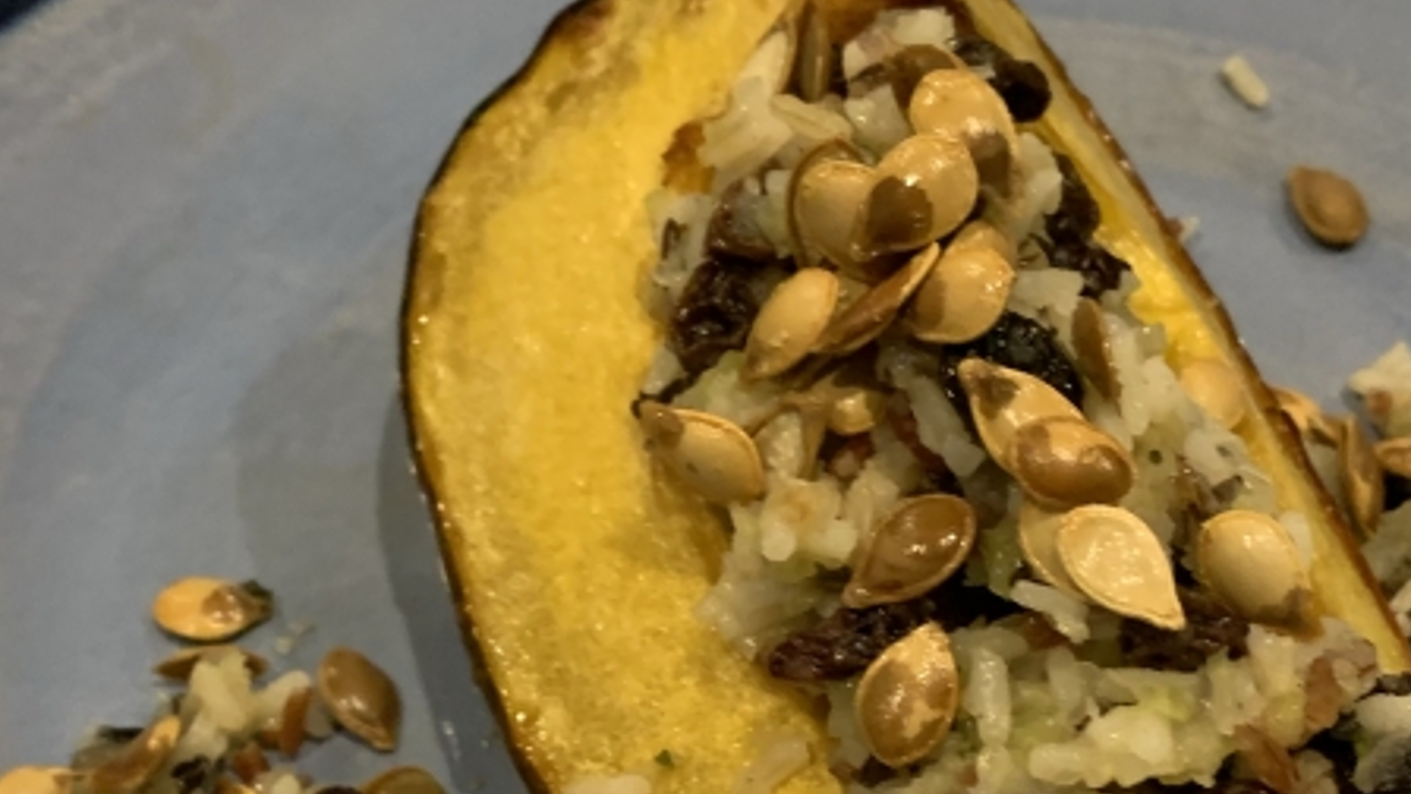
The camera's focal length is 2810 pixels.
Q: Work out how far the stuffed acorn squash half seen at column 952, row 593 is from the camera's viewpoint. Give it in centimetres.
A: About 26.6 centimetres
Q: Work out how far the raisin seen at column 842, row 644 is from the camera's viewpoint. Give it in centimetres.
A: About 26.0 centimetres
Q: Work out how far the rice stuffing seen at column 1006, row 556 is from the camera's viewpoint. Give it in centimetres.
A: About 26.2 centimetres
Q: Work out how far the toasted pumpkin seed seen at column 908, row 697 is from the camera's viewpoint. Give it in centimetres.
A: About 25.4 centimetres
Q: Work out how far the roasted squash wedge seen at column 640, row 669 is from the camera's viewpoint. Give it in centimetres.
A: About 27.5 centimetres
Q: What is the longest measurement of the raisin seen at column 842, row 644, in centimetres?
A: About 1.6 centimetres
